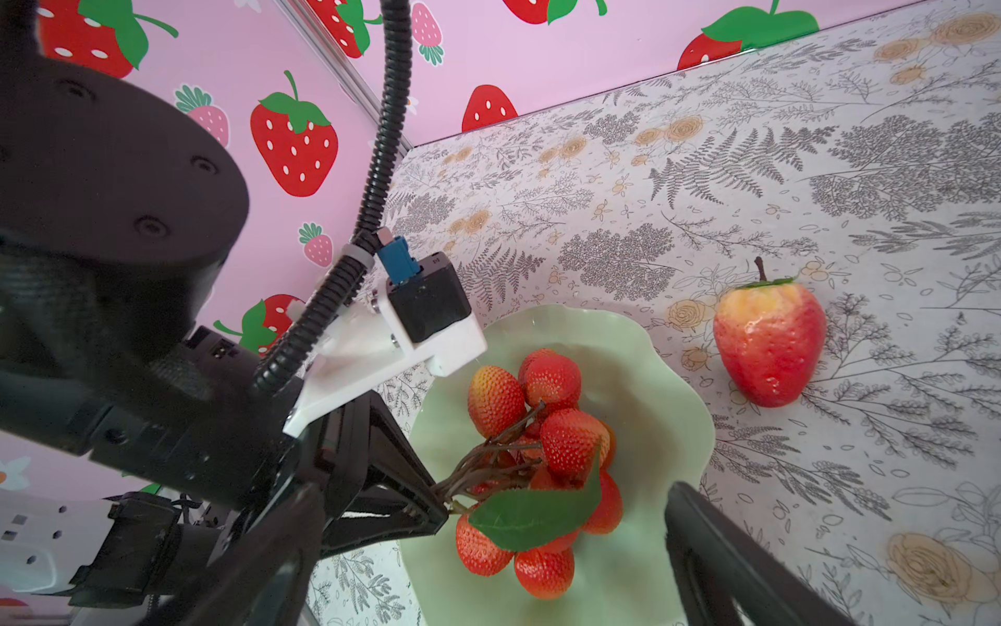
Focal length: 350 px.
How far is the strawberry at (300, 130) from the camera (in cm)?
75.6
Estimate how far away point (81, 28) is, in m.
0.513
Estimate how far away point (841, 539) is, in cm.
19.0
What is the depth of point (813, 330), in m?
0.212
